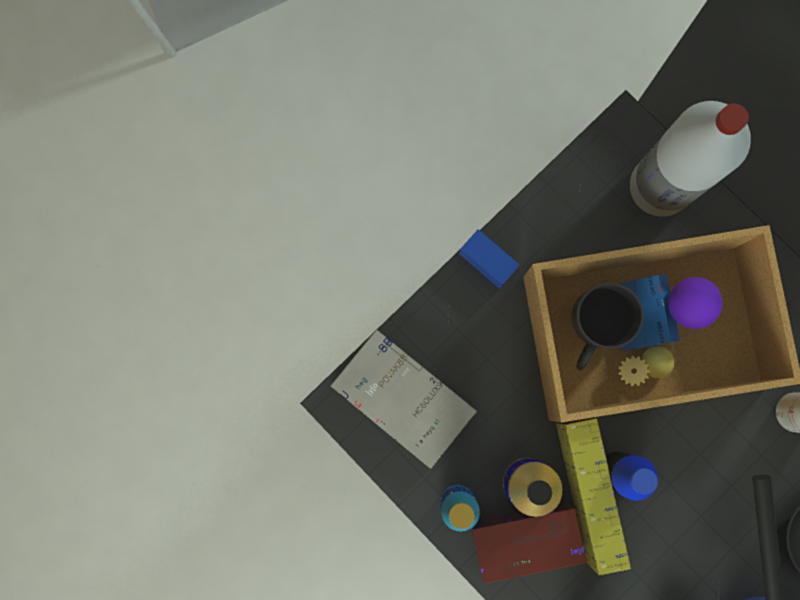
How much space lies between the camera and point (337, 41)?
200.7 centimetres

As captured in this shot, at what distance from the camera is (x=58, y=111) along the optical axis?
2.01 m

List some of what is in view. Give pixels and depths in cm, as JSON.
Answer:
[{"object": "ball", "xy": [695, 303], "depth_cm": 116.2}, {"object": "mug", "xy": [606, 319], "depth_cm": 122.8}]

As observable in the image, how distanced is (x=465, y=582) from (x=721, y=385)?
827 millimetres

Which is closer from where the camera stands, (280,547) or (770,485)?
(770,485)

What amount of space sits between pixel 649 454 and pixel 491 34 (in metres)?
1.09

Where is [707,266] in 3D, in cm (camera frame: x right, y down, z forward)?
(42.4, -4.6, 127.1)

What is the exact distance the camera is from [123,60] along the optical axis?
201.8 cm

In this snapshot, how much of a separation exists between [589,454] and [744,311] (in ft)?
1.02

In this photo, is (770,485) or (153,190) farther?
(153,190)

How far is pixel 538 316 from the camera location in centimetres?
119.0

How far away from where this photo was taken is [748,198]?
66.31 inches

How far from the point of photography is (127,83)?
2.01 m

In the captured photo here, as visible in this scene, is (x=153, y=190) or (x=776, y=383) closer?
(x=776, y=383)

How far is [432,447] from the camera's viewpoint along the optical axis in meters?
1.22

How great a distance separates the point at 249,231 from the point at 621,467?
3.551 feet

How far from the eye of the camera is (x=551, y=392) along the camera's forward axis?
118.5 cm

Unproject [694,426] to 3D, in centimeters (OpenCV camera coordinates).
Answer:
(39.9, 17.2, 125.1)
